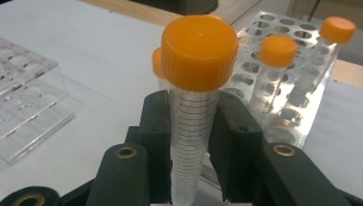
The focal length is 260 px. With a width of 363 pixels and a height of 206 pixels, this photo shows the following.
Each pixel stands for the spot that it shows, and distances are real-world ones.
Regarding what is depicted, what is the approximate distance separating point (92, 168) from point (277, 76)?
0.579 feet

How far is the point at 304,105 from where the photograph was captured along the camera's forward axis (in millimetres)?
202

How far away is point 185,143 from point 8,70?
212 mm

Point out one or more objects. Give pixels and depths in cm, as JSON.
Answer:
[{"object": "tube rack", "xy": [288, 85], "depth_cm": 21.9}, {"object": "capped tube", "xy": [193, 120], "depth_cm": 8.0}]

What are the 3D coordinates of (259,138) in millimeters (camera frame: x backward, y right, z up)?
(-78, 23, -11)

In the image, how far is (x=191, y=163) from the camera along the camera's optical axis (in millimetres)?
95

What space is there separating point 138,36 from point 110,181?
15.50 inches

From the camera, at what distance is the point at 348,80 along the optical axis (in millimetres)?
392

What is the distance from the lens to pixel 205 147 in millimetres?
94

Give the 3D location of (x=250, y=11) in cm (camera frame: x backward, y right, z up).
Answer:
(-233.7, 60.4, 80.4)

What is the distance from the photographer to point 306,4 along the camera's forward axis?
1.367 meters

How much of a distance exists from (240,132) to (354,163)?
0.239m

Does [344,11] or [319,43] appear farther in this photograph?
[344,11]

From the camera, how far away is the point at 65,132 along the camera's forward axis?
0.264 metres

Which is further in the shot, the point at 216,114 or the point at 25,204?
the point at 216,114

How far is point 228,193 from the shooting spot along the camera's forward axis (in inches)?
3.28

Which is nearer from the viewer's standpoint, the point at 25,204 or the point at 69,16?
the point at 25,204

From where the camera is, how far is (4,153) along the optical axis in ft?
0.785
